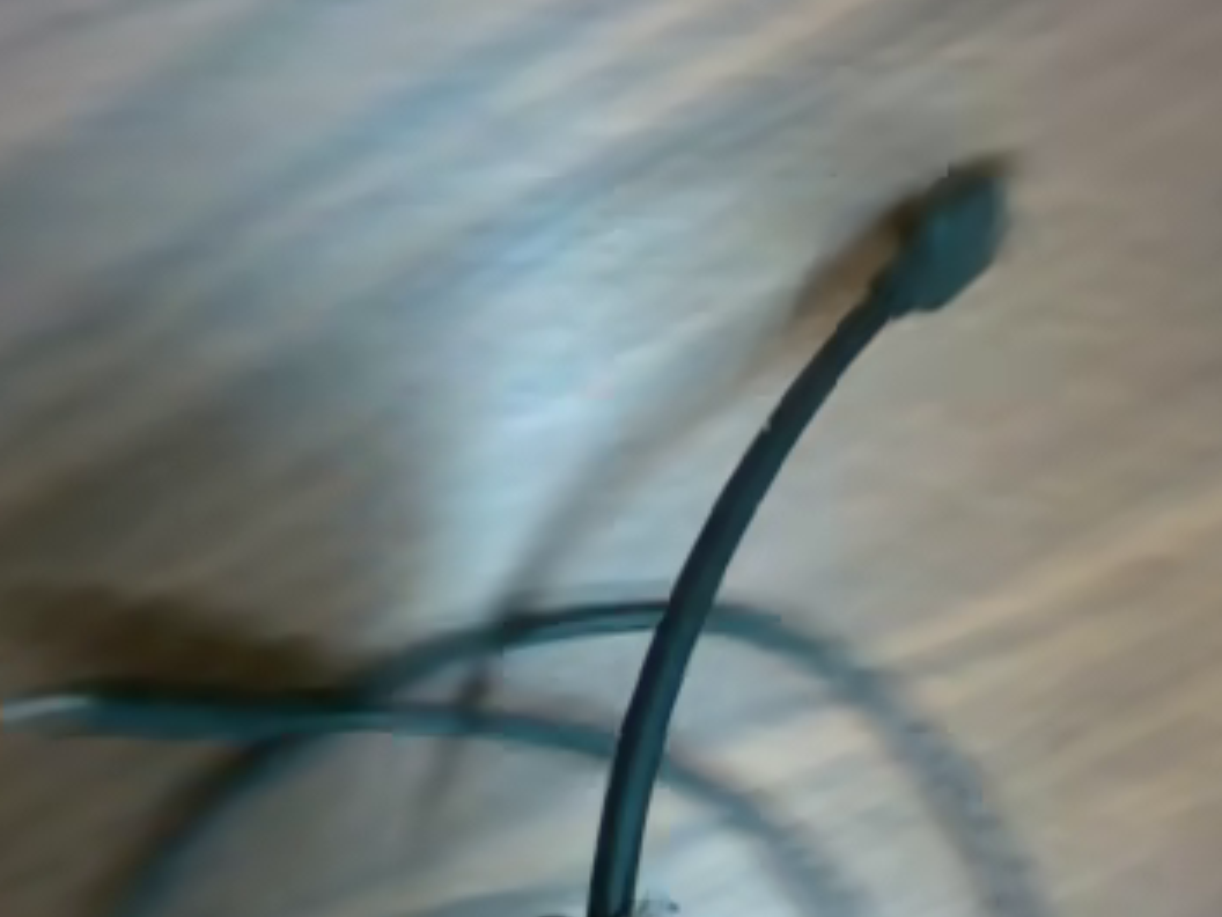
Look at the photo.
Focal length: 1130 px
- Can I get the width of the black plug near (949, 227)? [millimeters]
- 15mm.
